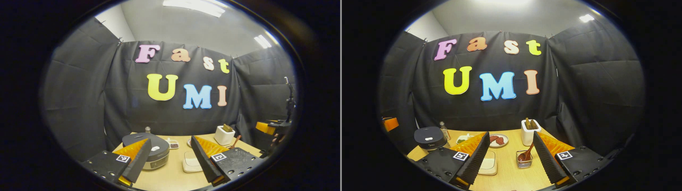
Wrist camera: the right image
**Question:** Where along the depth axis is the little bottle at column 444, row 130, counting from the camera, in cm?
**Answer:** 50.9 cm

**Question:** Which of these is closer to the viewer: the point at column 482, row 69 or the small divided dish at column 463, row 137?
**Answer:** the small divided dish at column 463, row 137

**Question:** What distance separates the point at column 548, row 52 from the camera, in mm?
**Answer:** 1112 mm

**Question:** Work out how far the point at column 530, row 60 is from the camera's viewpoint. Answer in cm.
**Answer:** 103.7 cm

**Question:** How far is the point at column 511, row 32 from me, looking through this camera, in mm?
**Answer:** 976 mm

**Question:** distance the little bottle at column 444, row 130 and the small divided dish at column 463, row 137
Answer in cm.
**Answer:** 19.1 cm

